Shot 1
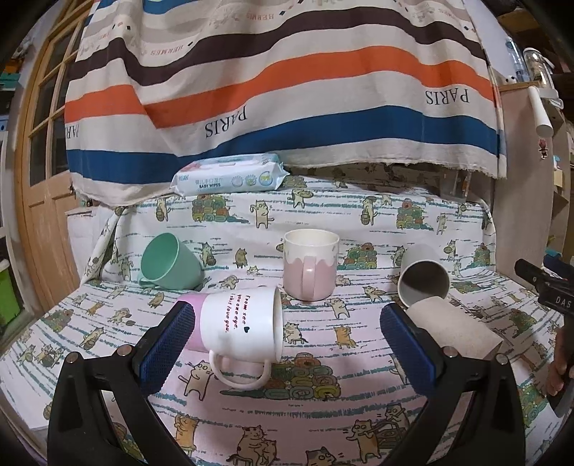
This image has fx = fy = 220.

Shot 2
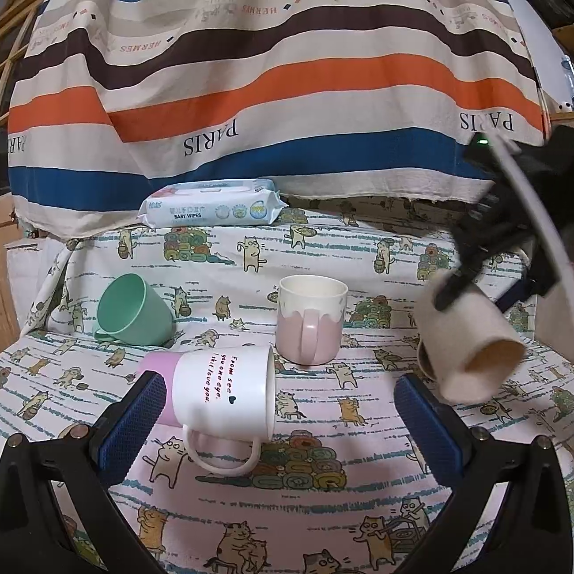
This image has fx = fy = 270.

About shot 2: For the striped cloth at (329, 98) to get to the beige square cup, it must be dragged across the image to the right.
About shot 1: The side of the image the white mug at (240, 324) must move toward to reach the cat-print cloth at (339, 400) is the right.
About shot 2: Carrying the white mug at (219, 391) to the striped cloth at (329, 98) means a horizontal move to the right in the frame.
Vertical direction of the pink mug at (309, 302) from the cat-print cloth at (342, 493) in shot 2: up
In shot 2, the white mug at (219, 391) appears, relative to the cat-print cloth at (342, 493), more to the left.
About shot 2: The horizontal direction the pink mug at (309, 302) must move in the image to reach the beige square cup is right.
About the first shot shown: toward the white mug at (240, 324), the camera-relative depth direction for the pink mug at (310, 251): closer
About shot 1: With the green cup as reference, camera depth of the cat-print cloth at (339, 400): closer.
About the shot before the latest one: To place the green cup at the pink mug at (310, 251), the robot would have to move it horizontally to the right in the image.
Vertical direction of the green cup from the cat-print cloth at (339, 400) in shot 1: up
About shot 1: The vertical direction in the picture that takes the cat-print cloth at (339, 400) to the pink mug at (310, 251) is up.
